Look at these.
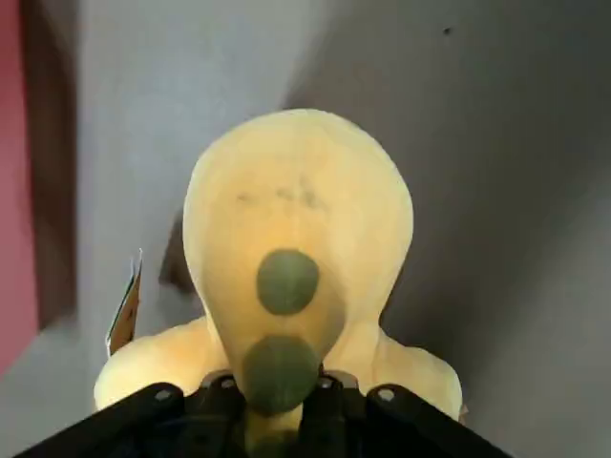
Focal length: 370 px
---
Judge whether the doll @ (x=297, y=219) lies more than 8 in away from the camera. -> no
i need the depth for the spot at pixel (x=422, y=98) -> The camera is separated from the spot at pixel (x=422, y=98) by 8.6 in.
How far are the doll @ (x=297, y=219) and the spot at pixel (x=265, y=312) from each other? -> In the real scene, the doll @ (x=297, y=219) and the spot at pixel (x=265, y=312) are separated by 1.2 in, point to point.
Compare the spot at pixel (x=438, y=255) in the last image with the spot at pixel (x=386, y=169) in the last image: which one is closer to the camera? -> From the camera's viewpoint, the closer of the spot at pixel (x=438, y=255) in the last image and the spot at pixel (x=386, y=169) in the last image is the spot at pixel (x=386, y=169) in the last image.
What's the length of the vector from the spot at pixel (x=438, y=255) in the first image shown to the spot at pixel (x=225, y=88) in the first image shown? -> The Euclidean distance from the spot at pixel (x=438, y=255) in the first image shown to the spot at pixel (x=225, y=88) in the first image shown measures 7.2 in.
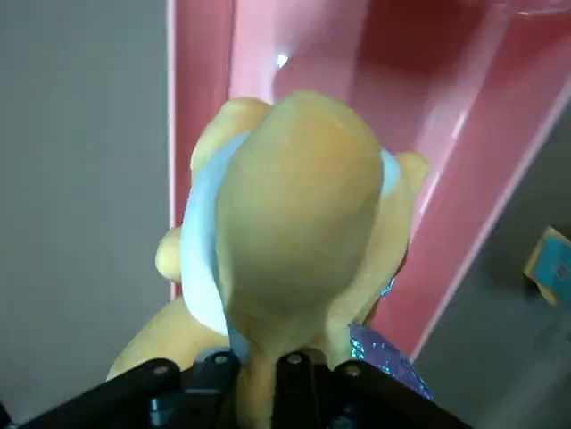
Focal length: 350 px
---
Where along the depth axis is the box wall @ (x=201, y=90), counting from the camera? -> In this image, the depth of the box wall @ (x=201, y=90) is roughly 10.5 in.
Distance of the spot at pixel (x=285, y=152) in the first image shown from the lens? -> Relative to the camera, the spot at pixel (x=285, y=152) in the first image shown sits at a depth of 5.1 in.
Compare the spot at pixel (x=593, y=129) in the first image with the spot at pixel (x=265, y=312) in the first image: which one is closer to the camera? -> Between the spot at pixel (x=593, y=129) in the first image and the spot at pixel (x=265, y=312) in the first image, the lens is nearest to the spot at pixel (x=265, y=312) in the first image.
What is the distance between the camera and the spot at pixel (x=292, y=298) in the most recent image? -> The spot at pixel (x=292, y=298) in the most recent image is at a depth of 4.4 in.
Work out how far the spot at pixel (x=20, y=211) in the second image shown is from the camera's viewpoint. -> The distance from the camera to the spot at pixel (x=20, y=211) in the second image shown is 17.0 in.
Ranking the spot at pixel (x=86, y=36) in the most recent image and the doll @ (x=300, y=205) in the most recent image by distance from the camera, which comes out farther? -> Looking at the spot at pixel (x=86, y=36) in the most recent image and the doll @ (x=300, y=205) in the most recent image, the one further back is the spot at pixel (x=86, y=36) in the most recent image.
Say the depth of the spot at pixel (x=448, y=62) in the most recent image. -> The distance between the lens and the spot at pixel (x=448, y=62) in the most recent image is 11.3 in.
